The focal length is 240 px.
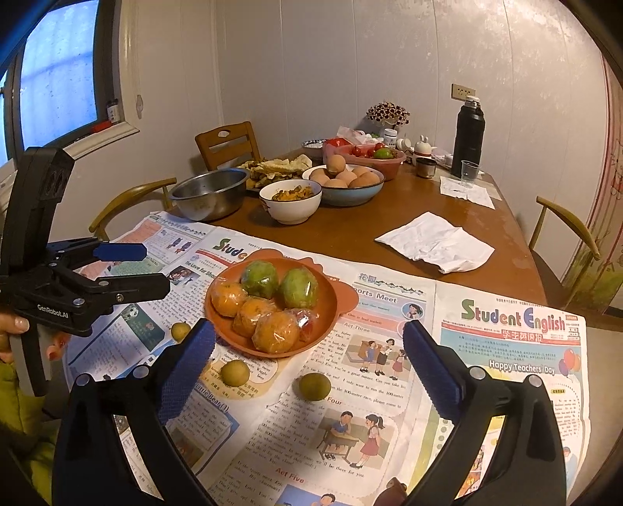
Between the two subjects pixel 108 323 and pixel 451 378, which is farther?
pixel 108 323

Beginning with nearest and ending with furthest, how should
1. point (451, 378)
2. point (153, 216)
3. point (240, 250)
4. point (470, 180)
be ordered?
1. point (451, 378)
2. point (240, 250)
3. point (153, 216)
4. point (470, 180)

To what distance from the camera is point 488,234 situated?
0.39 metres

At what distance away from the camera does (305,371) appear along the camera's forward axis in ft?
0.67

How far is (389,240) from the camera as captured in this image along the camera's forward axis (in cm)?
36.9

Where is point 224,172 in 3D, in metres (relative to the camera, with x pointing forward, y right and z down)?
(0.535, -0.206, -0.206)

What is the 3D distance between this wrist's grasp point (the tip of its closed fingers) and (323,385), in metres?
0.08

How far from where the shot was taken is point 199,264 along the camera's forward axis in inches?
13.37

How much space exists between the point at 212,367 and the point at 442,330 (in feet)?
0.81

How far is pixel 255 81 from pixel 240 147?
1.348ft

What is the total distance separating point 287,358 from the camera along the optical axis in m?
0.22

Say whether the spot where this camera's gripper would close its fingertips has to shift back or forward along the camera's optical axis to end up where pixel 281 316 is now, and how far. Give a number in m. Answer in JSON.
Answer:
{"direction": "forward", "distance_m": 0.070}

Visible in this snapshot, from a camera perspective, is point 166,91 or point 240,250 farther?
point 166,91

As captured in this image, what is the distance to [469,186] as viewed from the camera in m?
0.59

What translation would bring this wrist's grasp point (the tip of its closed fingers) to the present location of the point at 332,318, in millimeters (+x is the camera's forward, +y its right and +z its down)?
(99, 22, 24)

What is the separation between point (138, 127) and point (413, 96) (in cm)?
129.4

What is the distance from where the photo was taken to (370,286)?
11.44 inches

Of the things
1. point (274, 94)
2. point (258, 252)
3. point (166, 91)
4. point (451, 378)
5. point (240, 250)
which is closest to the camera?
point (451, 378)

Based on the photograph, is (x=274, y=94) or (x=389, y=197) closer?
(x=389, y=197)

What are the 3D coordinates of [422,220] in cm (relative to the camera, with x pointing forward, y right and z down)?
(42.0, 22.0, -6.9)

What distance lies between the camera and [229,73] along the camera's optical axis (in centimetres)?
106.1

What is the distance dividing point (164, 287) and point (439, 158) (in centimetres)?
102.4

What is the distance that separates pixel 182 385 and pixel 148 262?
372 millimetres

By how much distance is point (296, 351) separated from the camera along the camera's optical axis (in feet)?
0.64

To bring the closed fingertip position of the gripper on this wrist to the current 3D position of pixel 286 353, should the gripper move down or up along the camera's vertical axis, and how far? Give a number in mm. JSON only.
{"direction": "down", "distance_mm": 47}

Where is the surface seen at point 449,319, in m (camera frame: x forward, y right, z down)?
(0.237, 0.165, 0.073)

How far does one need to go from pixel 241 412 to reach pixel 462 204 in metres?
0.61
